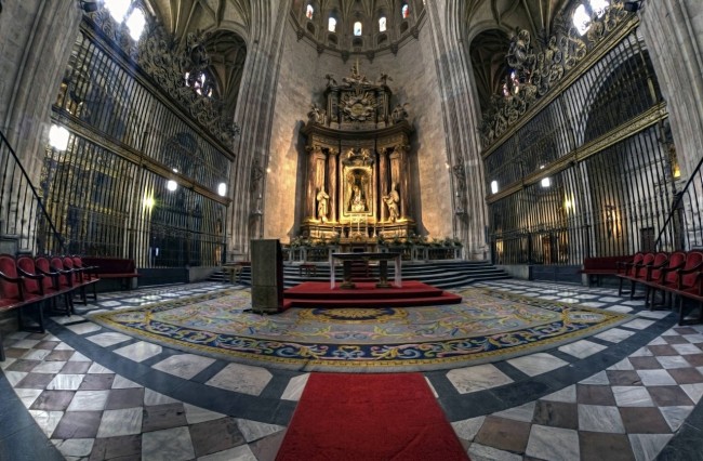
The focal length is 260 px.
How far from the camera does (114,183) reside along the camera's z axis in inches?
332

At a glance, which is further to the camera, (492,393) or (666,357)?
(666,357)

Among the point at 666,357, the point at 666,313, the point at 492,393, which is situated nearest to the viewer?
the point at 492,393

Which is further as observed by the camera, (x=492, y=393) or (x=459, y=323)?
(x=459, y=323)

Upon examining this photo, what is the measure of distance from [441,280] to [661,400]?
703 centimetres

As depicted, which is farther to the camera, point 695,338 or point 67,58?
point 67,58

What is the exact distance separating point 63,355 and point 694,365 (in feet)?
18.8

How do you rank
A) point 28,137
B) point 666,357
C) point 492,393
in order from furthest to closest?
point 28,137 > point 666,357 > point 492,393

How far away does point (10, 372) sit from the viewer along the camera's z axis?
2.19 meters

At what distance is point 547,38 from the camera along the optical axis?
15.2 metres

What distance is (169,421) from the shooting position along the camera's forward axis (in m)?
1.57

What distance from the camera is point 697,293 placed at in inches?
129

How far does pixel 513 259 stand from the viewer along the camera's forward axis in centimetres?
1198

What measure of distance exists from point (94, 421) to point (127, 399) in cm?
25

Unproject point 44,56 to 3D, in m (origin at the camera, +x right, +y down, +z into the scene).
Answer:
(-6.69, -3.79, 5.73)

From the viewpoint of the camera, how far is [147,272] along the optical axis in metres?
8.41

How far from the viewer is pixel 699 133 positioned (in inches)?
213

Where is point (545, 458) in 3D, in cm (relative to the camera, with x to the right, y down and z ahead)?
(94, 111, 127)

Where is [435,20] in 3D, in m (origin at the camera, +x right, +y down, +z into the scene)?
(5.21, -13.07, 16.30)

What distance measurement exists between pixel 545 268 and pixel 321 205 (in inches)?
482

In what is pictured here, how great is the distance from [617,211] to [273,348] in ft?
34.4

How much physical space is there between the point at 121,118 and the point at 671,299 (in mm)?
14744

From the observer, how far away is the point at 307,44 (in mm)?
19719
